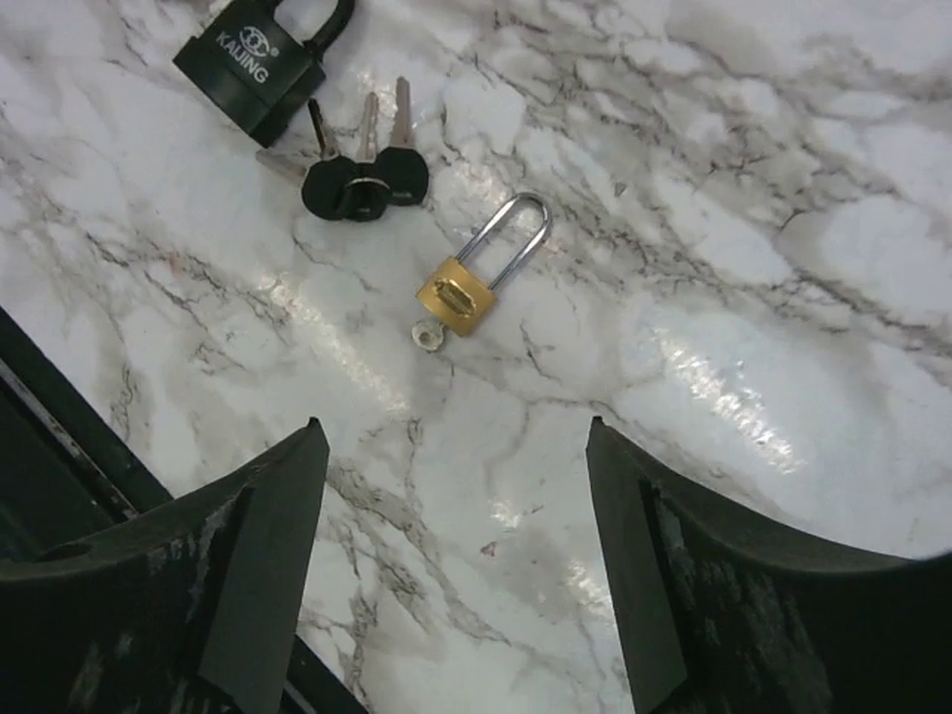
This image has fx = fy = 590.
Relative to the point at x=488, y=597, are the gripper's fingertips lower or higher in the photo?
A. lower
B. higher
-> B
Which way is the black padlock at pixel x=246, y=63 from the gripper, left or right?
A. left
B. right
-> A
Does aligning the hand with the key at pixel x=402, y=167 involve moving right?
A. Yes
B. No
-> B
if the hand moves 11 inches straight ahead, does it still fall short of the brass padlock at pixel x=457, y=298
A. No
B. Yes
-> A
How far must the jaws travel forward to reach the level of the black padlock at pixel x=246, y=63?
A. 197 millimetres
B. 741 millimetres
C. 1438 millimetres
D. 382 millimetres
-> A
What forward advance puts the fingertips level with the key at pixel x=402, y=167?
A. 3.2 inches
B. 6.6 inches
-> B
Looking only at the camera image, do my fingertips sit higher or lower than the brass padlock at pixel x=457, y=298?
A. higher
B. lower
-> B
